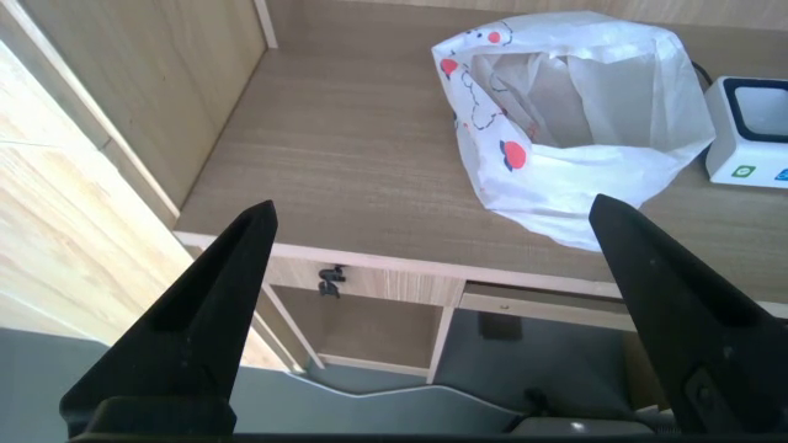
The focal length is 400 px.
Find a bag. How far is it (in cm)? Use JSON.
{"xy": [573, 87], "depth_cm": 52.3}
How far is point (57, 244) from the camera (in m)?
0.506
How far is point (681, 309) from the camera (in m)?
0.085
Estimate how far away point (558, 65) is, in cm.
53.8
